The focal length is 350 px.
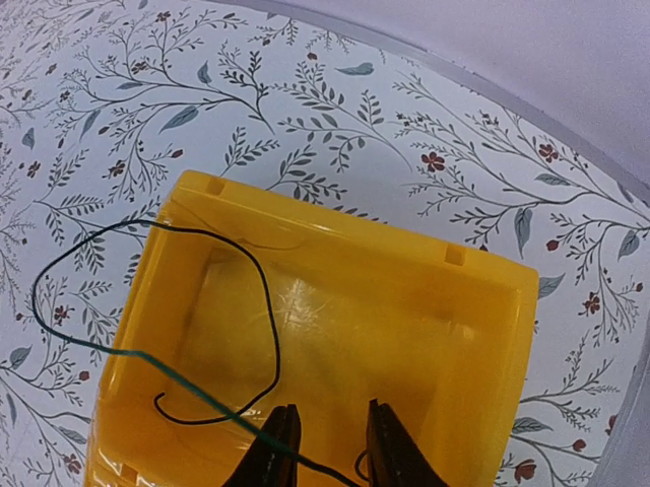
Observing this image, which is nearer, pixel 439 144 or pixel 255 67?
pixel 439 144

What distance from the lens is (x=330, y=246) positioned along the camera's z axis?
12.4cm

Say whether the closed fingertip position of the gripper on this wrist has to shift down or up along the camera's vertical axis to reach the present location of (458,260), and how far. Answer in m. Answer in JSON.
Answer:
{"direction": "up", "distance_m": 0.046}

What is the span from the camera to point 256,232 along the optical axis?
137mm

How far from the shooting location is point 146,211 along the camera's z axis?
0.207 m

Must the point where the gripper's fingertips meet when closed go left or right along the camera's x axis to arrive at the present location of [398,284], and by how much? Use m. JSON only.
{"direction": "right", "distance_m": 0.029}

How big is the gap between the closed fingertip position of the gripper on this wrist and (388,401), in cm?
8.5

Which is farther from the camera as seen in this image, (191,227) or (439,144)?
(439,144)

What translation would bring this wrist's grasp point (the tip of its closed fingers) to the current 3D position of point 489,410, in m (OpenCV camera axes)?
(0.052, 0.004, 0.003)

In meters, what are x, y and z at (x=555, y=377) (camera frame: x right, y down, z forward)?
(0.137, 0.082, 0.165)

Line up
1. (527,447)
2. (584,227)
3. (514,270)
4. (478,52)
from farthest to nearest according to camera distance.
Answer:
(478,52)
(584,227)
(527,447)
(514,270)

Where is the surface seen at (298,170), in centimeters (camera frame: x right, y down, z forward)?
(-1.7, -4.3, 21.0)

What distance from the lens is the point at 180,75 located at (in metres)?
0.242

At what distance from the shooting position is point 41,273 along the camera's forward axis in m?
0.198

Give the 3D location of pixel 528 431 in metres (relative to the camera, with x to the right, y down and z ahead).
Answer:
(0.118, 0.111, 0.157)

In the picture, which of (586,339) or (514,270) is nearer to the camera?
(514,270)

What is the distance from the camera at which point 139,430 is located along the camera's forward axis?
0.398ft

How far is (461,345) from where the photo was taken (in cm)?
17.0

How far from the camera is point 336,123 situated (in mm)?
219

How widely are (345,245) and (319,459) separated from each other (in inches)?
4.79

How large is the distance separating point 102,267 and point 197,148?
104 millimetres

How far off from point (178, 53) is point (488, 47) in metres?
0.255

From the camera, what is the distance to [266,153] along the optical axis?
0.215 meters

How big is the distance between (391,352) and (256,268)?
86 millimetres

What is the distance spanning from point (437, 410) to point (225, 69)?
27.3 cm

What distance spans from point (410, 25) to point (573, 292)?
0.235 meters

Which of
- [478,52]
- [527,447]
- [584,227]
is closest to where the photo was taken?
[527,447]
